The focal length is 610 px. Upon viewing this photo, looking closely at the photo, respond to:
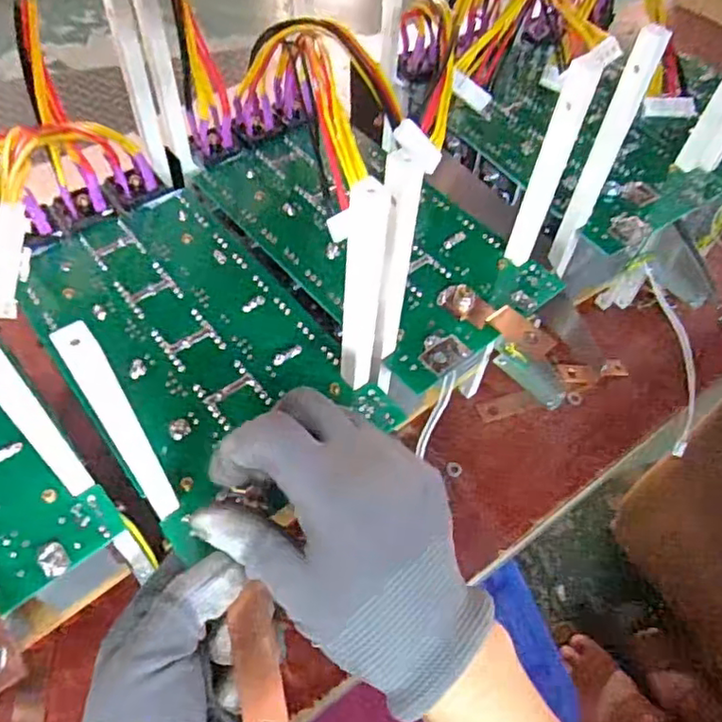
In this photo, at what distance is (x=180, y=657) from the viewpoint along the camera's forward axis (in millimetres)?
234

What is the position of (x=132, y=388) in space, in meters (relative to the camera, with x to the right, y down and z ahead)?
(-0.121, 0.015, 0.323)

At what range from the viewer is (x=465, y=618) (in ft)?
0.784

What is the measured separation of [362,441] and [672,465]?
26.92 inches

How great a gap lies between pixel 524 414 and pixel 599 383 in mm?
80

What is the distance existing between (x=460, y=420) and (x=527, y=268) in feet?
0.557

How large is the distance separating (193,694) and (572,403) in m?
0.392

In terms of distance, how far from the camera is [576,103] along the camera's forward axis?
30.2cm

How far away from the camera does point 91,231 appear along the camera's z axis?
1.264 ft

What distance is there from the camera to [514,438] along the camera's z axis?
502 millimetres

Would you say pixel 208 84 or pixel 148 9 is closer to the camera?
pixel 148 9

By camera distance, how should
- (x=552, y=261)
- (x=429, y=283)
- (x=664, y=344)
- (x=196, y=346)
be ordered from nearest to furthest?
(x=196, y=346) → (x=429, y=283) → (x=552, y=261) → (x=664, y=344)

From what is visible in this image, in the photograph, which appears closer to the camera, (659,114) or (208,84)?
(208,84)

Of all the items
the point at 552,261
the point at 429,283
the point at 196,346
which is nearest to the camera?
the point at 196,346

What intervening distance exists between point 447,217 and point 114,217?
0.219 metres

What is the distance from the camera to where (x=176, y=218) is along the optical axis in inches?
15.75

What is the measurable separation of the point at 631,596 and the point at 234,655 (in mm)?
732

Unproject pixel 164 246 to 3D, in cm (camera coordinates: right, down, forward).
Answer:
(-12.4, -7.3, 38.3)

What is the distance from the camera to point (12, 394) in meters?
0.223

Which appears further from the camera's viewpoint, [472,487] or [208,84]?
[472,487]

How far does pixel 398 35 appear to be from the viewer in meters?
0.507

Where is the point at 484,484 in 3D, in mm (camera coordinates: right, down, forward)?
(98, 98, 484)

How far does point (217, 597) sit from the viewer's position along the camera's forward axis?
24.8 cm
